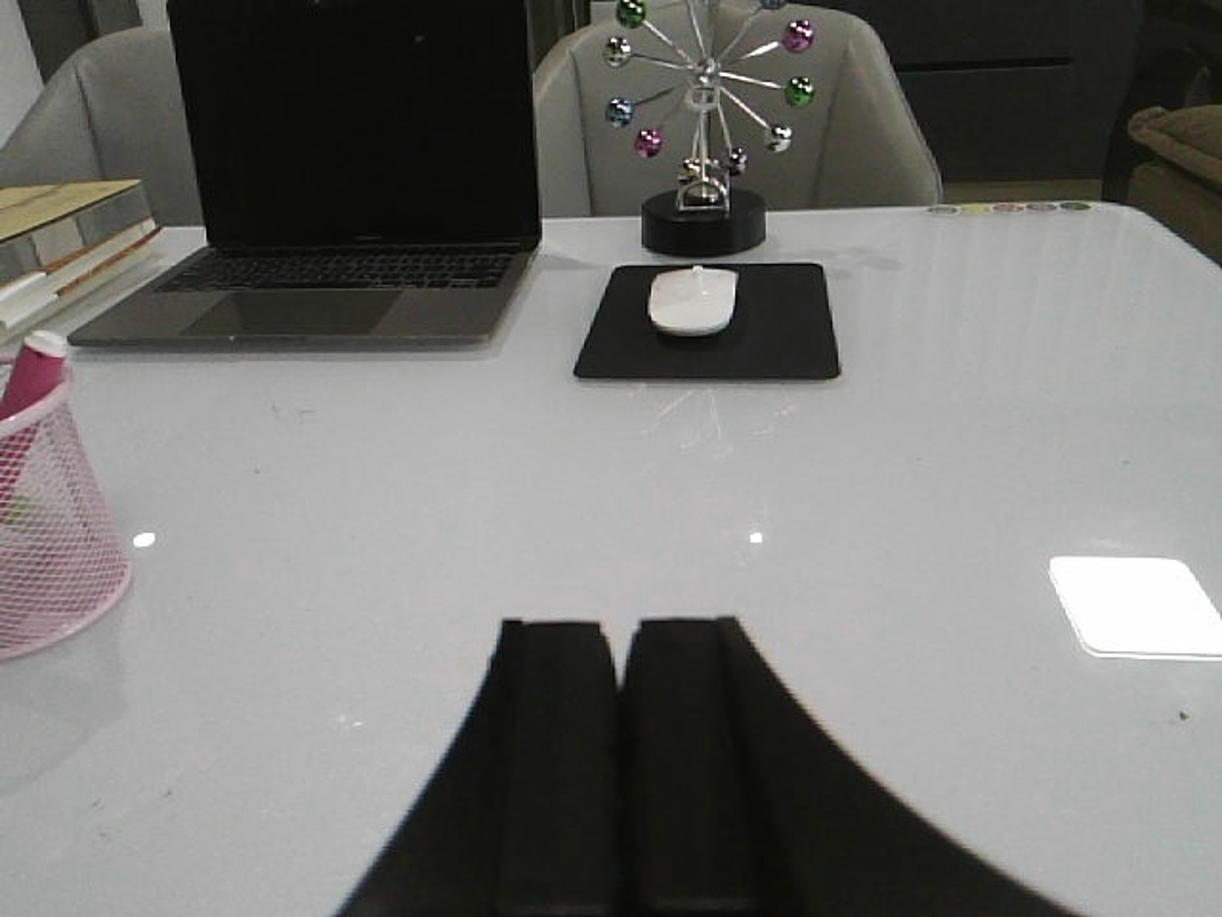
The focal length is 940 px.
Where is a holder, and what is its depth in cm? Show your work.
Position in the image: (56, 558)
Endpoints: (65, 381), (65, 635)
Span in the image = 635 − 381 = 254 px
Real span ≈ 10.5 cm
Depth = focal length × real span / span in the image = 940 × 10.5 / 254 = 38.9 cm
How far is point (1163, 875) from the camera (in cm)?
27.1
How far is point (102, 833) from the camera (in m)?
0.31
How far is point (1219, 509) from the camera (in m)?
0.42
